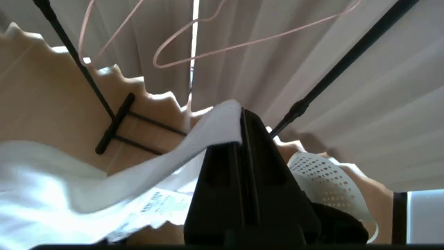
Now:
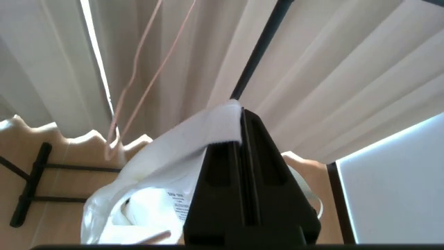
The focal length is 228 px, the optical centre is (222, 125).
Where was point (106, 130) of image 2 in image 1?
[181, 94]
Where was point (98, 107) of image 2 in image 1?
[180, 72]
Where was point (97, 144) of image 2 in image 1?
[170, 104]
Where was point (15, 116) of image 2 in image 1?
[115, 65]
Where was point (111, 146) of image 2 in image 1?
[181, 109]
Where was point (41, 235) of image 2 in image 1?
[113, 166]
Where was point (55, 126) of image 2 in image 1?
[142, 80]
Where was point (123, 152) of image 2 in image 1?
[189, 118]
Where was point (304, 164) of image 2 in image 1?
[367, 183]
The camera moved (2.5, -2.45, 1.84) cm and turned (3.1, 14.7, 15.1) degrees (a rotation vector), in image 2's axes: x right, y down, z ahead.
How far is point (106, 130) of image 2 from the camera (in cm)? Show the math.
Match in image 1: (181, 94)
Lens distortion: small
Without the rotation = (181, 94) rotated by (-3.1, -14.7, -15.1) degrees = (111, 125)
Disparity in x = 111 - 106 = 5 px, too small to triangulate
Estimated depth ≈ 119.0 cm
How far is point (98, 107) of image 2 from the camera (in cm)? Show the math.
Match in image 1: (180, 72)
Lens distortion: small
Without the rotation = (180, 72) rotated by (-3.1, -14.7, -15.1) degrees = (104, 102)
Disparity in x = 104 - 98 = 6 px, too small to triangulate
Estimated depth ≈ 101.4 cm
